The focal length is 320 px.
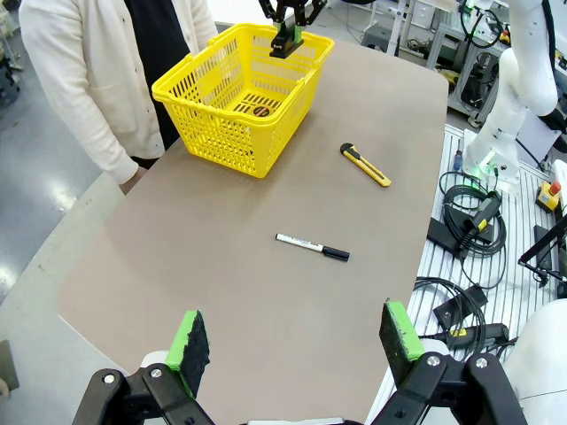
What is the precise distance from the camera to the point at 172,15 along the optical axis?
2.033 ft

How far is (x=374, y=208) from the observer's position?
63.1 cm

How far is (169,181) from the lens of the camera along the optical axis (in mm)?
650

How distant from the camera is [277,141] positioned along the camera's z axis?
0.602m

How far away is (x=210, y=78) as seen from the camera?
672mm

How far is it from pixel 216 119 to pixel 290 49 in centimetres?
20.3

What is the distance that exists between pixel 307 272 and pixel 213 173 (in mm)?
291

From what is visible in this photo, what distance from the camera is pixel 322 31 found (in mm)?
3031

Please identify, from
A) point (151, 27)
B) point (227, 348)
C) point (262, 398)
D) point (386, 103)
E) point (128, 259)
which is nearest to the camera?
point (262, 398)

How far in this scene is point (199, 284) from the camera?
529 millimetres

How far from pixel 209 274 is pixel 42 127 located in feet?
8.548

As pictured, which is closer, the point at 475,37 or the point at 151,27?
the point at 151,27

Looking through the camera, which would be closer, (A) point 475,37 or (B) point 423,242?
(B) point 423,242

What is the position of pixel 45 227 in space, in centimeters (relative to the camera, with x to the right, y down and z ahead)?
(-146.0, 7.3, 160.2)

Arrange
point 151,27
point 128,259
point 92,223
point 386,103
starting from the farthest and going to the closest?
point 92,223
point 386,103
point 151,27
point 128,259

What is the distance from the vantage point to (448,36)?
8.790 feet

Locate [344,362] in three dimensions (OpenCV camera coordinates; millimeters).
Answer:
(98, 231, 465)

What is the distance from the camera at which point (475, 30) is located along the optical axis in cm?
164.3

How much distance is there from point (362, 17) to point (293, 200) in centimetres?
381.4

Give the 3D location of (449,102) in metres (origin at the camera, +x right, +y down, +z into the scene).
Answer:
(1.334, -0.908, 2.203)

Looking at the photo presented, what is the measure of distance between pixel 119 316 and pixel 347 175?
532 millimetres

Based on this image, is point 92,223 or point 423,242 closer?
point 423,242

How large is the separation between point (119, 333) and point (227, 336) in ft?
0.620
